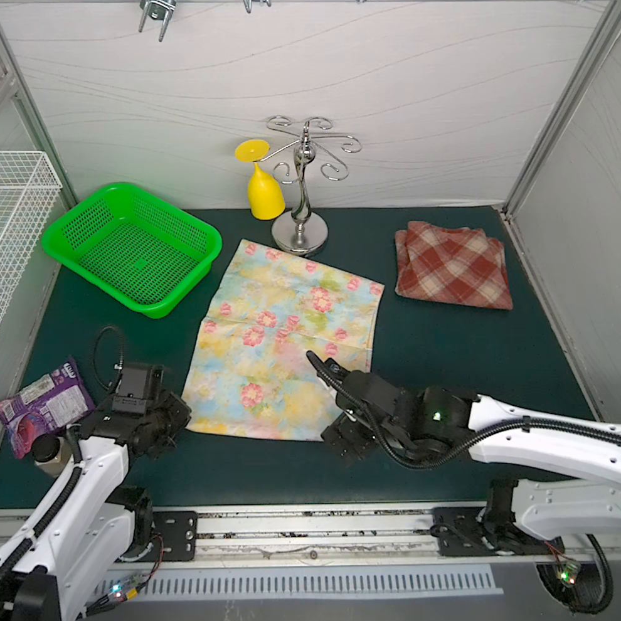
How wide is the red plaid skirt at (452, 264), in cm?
26.2
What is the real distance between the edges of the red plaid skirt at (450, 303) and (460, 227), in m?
0.215
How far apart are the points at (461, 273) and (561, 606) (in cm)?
62.0
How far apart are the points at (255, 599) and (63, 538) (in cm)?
38.6
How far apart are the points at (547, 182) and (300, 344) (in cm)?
74.9
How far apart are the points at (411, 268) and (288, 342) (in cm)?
33.6
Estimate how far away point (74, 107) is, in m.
1.021
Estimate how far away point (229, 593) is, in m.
0.704
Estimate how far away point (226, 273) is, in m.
1.106
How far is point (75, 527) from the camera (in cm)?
48.2
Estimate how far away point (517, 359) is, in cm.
98.0
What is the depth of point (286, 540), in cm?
75.9
